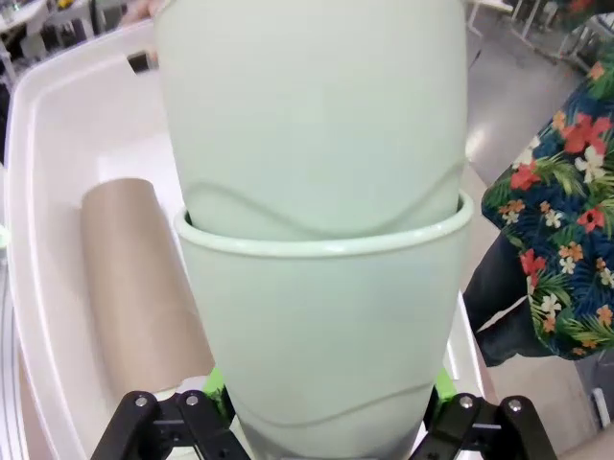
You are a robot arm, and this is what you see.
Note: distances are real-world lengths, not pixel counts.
The direct distance between the point at (566, 353) and the point at (247, 242) works out to 24.7 inches.
Of the point at (591, 120) and the point at (566, 353), the shallower in depth is the point at (591, 120).
The estimated depth of the point at (247, 242) from the camera is 2.5 inches.
